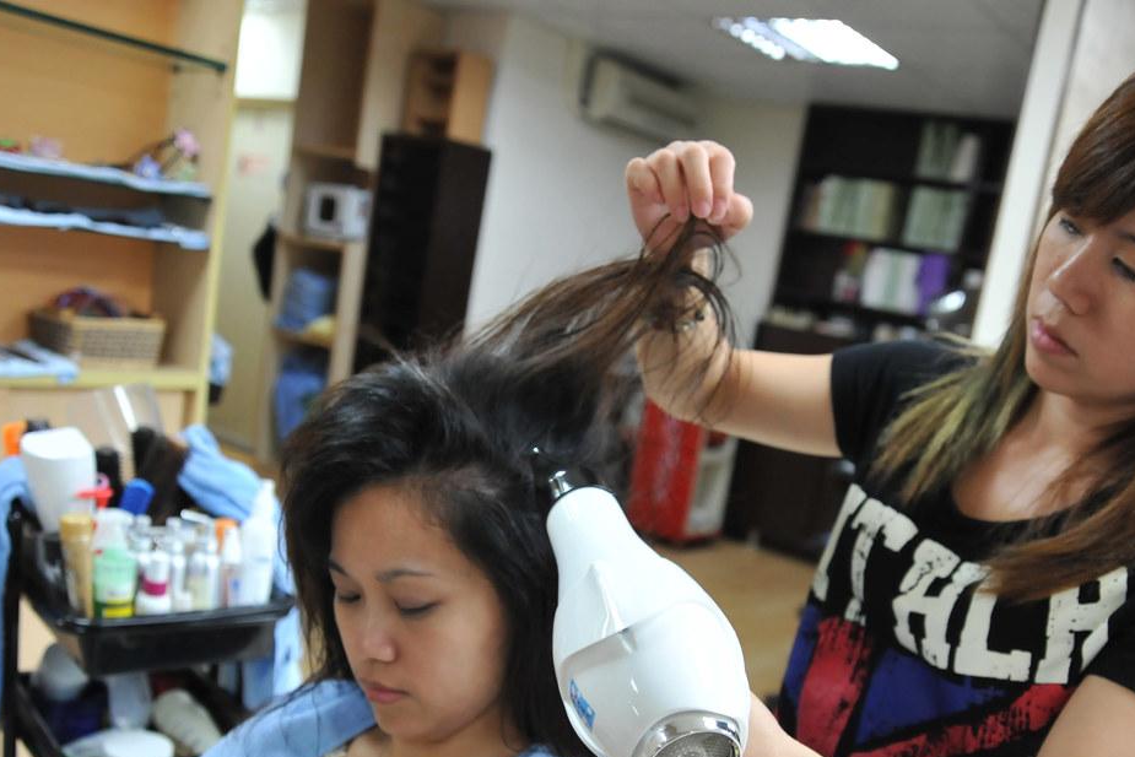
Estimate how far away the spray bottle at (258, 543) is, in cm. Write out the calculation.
Endpoints: (262, 480), (256, 605)
Actual size ≈ 19.4 cm
Apparent size = √((262 - 256)² + (605 - 480)²) = 125 px
Focal length ≈ 1020 px
Distance = focal length · actual size / apparent size = 1020 · 19.4 / 125 = 158.3 cm
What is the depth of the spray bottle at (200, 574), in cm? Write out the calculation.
Endpoints: (202, 527), (202, 610)
Actual size ≈ 12.4 cm
Apparent size = 610 - 527 = 83 px
Distance = focal length · actual size / apparent size = 1020 · 12.4 / 83 = 152.4 cm
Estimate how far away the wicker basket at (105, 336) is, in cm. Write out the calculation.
Endpoints: (28, 332), (164, 343)
Actual size ≈ 30.2 cm
Apparent size = √((164 - 28)² + (343 - 332)²) = 136 px
Distance = focal length · actual size / apparent size = 1020 · 30.2 / 136 = 226.5 cm
